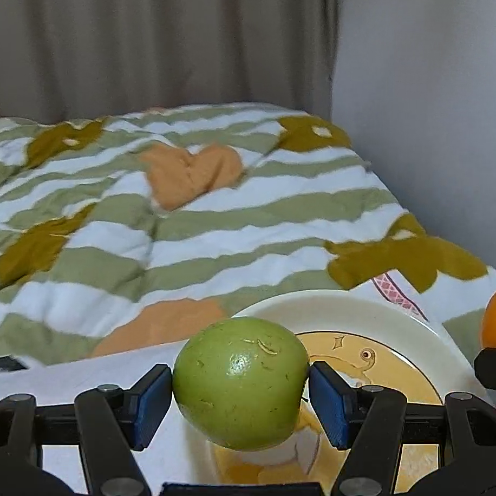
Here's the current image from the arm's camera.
width of the green apple at (240,373)?
=> 4.6 centimetres.
Which one is more in the foreground, the green apple at (240,373) or the striped blanket at (36,243)?
=> The green apple.
How far is the green apple at (240,373) from the striped blanket at (36,243)?
=> 61.8 centimetres.
